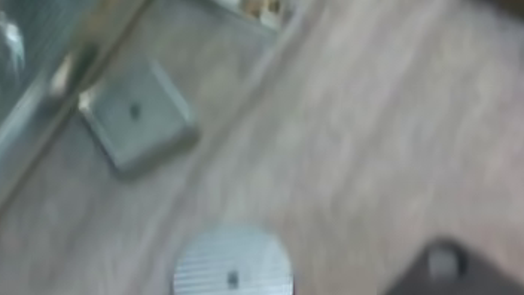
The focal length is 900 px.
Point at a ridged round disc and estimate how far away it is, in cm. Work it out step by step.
Position in the image: (235, 270)
Endpoints: (173, 285), (292, 285)
Size in the image = 292 - 173 = 119 px
Physical size ~ 4.9 cm
Depth = focal length * physical size / size in the image = 900 * 4.9 / 119 = 37.1 cm
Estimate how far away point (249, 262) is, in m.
0.372
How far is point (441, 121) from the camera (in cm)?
40.6
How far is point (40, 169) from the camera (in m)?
0.434
